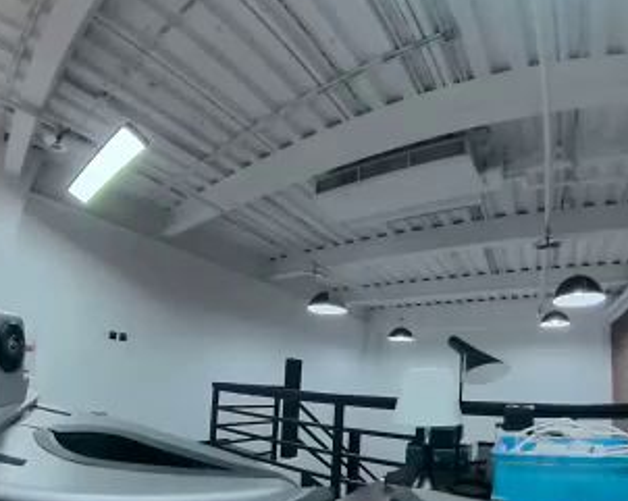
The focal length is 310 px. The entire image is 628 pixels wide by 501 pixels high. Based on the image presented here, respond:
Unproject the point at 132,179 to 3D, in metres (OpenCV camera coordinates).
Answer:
(-1.827, -0.764, 3.102)

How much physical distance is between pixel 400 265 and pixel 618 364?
3806 mm

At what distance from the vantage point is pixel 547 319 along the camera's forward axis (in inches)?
142.20

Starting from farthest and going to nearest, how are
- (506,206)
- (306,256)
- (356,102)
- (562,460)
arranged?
(306,256) > (506,206) > (356,102) > (562,460)

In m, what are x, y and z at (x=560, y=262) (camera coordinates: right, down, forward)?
(3.331, 0.008, 3.526)

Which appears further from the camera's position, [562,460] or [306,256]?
[306,256]

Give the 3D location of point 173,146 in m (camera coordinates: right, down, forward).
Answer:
(-1.189, -0.906, 2.668)

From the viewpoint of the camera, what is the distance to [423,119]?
1930 mm

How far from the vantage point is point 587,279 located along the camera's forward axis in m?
2.061

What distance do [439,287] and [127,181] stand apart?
431.9 cm

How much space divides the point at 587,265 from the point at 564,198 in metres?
1.831

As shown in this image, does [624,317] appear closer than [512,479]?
No

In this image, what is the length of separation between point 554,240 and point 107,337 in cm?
462.4

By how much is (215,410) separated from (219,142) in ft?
7.454

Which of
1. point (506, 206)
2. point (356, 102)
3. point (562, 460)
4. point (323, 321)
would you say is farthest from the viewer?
point (323, 321)

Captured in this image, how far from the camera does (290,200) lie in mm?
3346

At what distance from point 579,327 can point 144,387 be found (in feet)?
19.585

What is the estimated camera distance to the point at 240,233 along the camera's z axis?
162.73 inches

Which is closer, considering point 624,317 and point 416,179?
point 416,179

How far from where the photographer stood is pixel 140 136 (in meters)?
1.823

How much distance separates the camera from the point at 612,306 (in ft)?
10.579

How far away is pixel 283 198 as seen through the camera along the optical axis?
332.2cm

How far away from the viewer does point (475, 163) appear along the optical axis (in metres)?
2.083
